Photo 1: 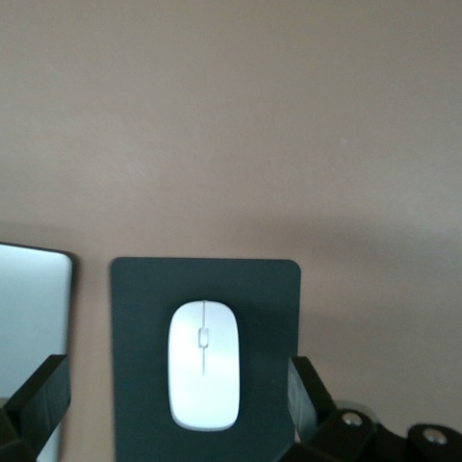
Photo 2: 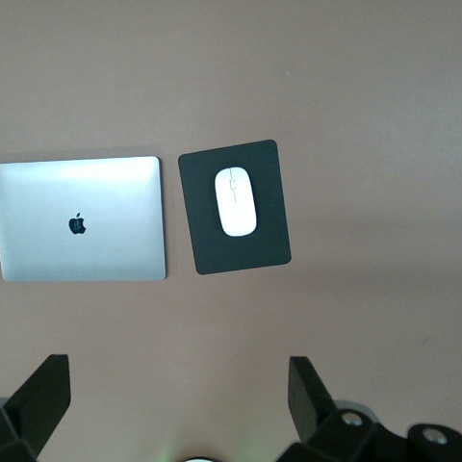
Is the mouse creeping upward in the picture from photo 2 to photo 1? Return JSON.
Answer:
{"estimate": "no"}
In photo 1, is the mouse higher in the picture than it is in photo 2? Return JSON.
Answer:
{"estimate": "no"}
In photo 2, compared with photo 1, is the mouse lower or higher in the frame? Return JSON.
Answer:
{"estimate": "higher"}
